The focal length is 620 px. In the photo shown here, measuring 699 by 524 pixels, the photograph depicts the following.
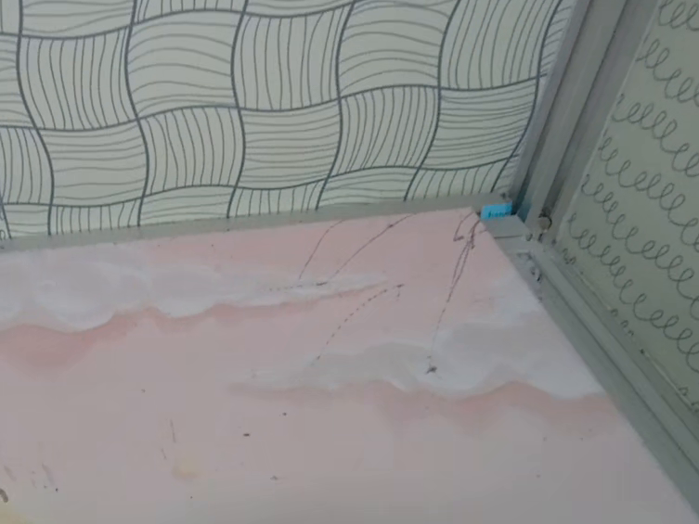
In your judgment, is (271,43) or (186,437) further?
(271,43)

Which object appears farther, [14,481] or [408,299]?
[408,299]

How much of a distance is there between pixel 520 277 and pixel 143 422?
25.1cm

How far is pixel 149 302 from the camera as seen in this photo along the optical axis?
375mm

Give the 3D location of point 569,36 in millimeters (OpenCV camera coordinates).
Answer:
(129, -131, 495)

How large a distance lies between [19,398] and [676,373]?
39.5 centimetres

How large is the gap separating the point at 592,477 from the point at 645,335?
17.4cm

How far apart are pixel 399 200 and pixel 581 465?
0.237 m

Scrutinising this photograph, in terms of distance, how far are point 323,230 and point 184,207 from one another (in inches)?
4.09

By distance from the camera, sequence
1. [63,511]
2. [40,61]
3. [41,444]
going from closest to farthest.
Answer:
[63,511]
[41,444]
[40,61]

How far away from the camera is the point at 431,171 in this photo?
52.1 cm

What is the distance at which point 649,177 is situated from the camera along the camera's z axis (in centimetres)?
47.6

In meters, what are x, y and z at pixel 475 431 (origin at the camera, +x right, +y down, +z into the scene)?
(0.059, 0.080, 0.337)

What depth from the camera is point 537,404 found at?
0.359m

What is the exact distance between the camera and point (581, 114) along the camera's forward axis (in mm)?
505

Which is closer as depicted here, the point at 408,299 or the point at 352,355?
the point at 352,355

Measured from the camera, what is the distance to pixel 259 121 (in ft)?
1.472

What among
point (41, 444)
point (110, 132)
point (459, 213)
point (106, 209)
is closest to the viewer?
point (41, 444)

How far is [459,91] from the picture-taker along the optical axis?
0.492 meters

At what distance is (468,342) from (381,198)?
0.164 m

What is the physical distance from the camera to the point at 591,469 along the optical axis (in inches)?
13.06

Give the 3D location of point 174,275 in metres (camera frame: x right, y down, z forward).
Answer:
(-0.112, 0.007, 0.397)

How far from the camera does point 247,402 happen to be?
0.325m
